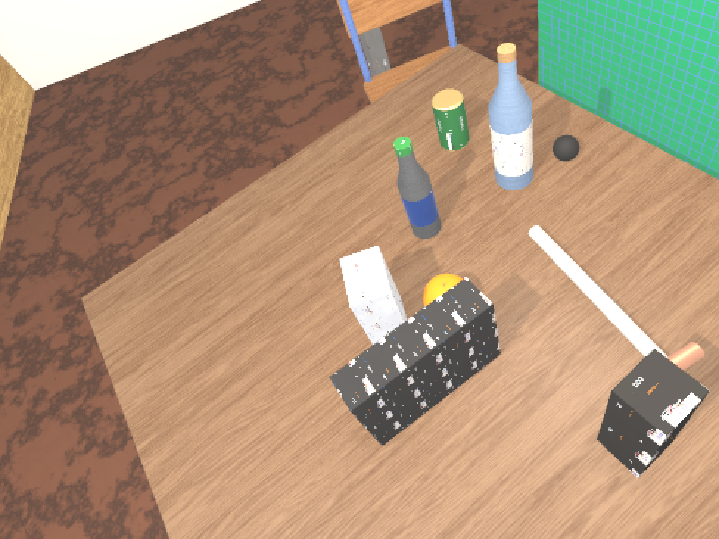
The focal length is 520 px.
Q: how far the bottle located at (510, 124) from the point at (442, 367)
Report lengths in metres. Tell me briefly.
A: About 0.437 metres, straight-line.
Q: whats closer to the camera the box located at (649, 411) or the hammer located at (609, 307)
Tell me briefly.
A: The box, it seems.
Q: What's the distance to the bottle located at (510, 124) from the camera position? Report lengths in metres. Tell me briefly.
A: 0.873 metres.
